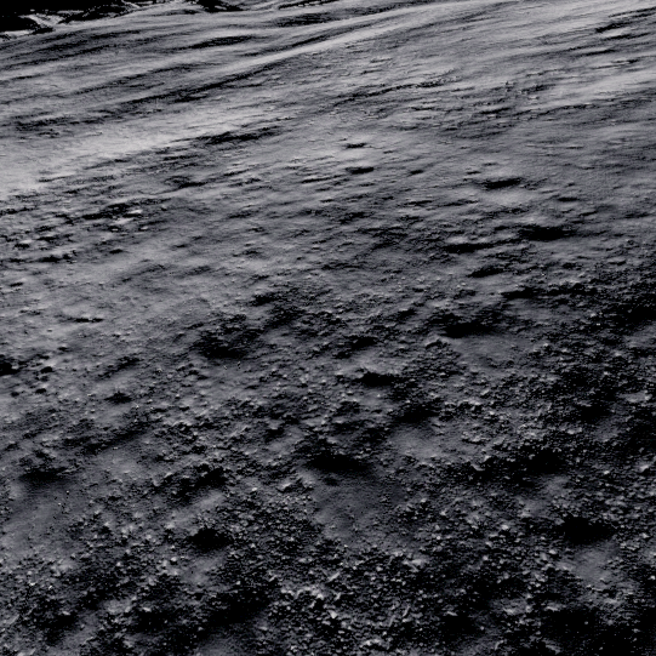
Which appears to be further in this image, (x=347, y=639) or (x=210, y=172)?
(x=210, y=172)

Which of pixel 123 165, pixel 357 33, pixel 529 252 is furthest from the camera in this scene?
pixel 357 33

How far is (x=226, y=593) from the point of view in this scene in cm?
615

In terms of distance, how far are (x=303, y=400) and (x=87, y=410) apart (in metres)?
4.99

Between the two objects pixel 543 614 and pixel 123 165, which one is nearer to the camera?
pixel 543 614

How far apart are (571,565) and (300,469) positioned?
432 cm

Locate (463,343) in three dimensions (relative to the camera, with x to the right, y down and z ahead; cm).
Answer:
(296, 32, 844)

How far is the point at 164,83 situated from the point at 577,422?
167 ft

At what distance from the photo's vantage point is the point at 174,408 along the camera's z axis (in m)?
8.65

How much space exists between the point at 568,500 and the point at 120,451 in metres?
8.17

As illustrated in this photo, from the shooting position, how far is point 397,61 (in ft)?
94.4

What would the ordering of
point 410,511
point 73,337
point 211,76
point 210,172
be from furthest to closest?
point 211,76 → point 210,172 → point 73,337 → point 410,511

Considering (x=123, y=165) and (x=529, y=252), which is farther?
(x=123, y=165)

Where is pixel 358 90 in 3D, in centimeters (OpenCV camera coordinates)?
(203, -1591, 2497)

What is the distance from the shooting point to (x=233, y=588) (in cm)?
618

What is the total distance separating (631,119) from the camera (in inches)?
534

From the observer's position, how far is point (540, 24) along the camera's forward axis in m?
29.0

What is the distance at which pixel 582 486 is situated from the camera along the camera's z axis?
621 cm

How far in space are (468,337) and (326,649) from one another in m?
5.98

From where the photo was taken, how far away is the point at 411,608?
18.6 feet

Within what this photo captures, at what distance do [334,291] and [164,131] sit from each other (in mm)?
25176

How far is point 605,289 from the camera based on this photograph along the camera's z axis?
860 centimetres

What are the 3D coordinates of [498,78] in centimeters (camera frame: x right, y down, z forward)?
(945, -1383, 2053)
